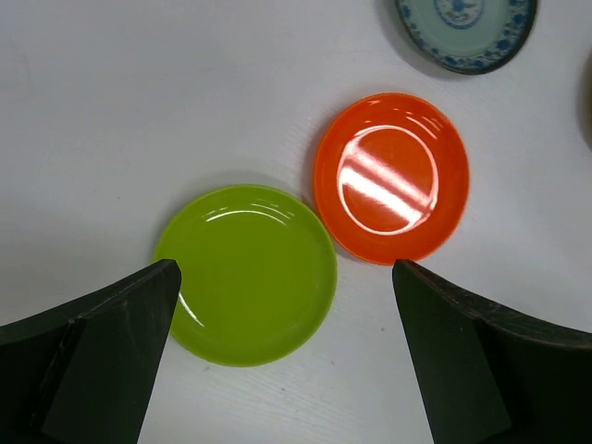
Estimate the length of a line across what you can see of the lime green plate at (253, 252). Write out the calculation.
Actual size: about 15.1 cm
Edge pixels: (230, 187), (268, 361)
Size in the image = sqrt((268 - 230)^2 + (361 - 187)^2) = 178 px
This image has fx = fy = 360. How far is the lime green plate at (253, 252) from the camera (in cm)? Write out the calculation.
Distance = focal length * actual size / size in the image = 360 * 15.1 / 178 = 30.5 cm
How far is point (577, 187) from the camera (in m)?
0.381
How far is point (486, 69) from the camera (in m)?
0.332
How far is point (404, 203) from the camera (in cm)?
33.4
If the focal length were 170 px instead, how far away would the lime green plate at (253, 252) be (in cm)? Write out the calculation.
Distance = focal length * actual size / size in the image = 170 * 15.1 / 178 = 14.4 cm
